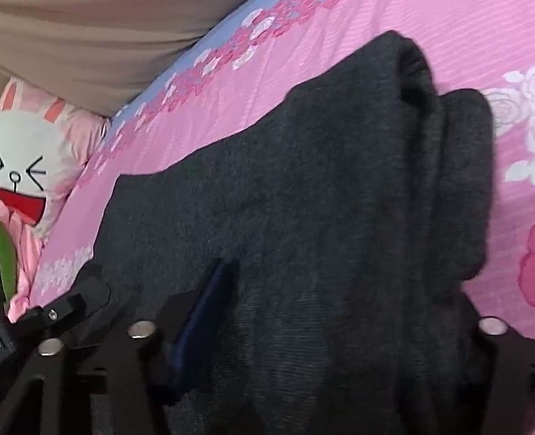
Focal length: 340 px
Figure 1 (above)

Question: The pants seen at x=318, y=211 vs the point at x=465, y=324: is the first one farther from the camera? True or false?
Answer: true

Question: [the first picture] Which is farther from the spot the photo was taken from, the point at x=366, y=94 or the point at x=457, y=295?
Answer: the point at x=366, y=94

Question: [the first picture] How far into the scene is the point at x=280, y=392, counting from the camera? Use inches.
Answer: 3.8 in

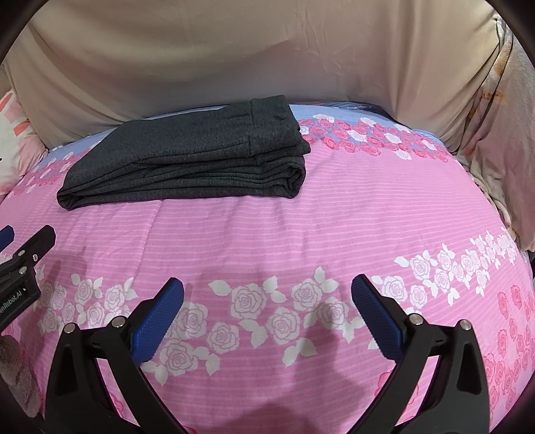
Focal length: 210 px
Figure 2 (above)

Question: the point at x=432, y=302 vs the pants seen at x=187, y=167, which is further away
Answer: the pants seen at x=187, y=167

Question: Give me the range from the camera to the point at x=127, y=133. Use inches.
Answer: 9.8 in

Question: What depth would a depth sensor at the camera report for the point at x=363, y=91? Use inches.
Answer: 14.0 in

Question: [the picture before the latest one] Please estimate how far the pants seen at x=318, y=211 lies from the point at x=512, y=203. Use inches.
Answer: 2.8 in

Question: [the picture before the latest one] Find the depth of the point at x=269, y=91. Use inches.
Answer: 10.1 in

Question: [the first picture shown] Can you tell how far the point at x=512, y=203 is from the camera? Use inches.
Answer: 3.8 in

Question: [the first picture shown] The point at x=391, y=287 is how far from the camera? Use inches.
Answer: 3.8 in

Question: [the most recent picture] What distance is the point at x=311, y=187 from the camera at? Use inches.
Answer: 8.2 in

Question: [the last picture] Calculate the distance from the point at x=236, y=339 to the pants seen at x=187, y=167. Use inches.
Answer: 6.0 in

